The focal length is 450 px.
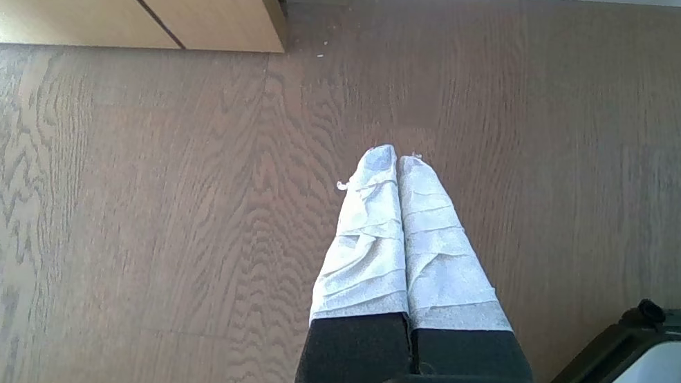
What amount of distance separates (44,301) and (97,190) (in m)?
0.173

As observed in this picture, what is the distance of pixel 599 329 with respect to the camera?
0.605m

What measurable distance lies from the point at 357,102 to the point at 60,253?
489 millimetres

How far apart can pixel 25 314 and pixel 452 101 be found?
692mm

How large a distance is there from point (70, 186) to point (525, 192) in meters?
0.669

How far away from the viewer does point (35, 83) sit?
711 millimetres

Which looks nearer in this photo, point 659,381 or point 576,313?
point 659,381

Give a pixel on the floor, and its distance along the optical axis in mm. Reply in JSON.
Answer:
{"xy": [115, 206], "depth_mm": 672}

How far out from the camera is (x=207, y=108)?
27.07 inches

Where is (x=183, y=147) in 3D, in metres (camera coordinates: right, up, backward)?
(-0.235, 0.066, -0.680)

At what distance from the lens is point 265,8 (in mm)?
559

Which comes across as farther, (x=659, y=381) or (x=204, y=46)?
(x=204, y=46)

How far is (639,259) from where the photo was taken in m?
0.616

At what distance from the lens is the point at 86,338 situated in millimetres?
646

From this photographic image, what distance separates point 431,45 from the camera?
684mm

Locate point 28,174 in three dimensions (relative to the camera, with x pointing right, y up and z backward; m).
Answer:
(-0.472, 0.026, -0.689)

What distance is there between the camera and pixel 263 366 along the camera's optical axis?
2.050ft
